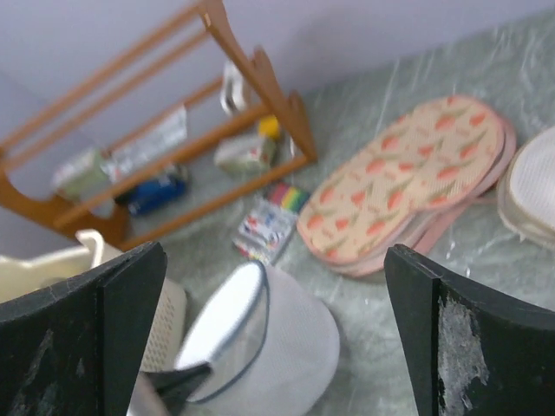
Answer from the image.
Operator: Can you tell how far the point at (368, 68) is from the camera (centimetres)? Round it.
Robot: 72 cm
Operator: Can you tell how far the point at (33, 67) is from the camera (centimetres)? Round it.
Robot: 84 cm
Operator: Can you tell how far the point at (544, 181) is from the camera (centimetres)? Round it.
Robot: 42 cm
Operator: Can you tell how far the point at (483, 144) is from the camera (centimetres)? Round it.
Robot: 48 cm
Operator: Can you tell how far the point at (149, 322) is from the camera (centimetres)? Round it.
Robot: 14 cm
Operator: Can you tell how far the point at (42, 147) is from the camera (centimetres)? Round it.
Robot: 58 cm
